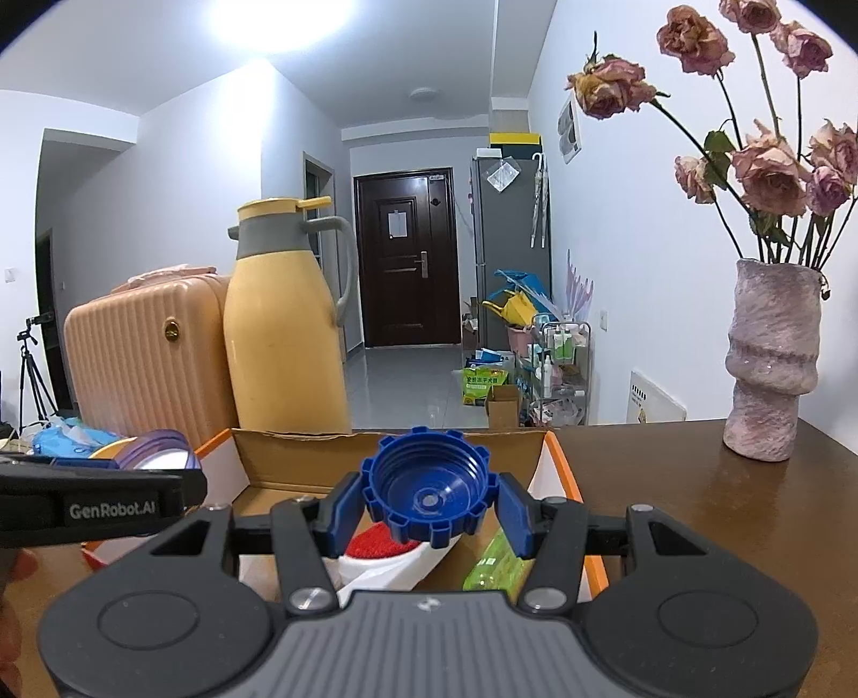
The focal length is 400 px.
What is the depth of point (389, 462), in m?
0.150
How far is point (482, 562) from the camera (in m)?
0.246
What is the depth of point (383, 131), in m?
3.840
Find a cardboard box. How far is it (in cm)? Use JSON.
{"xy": [504, 398], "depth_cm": 213.6}
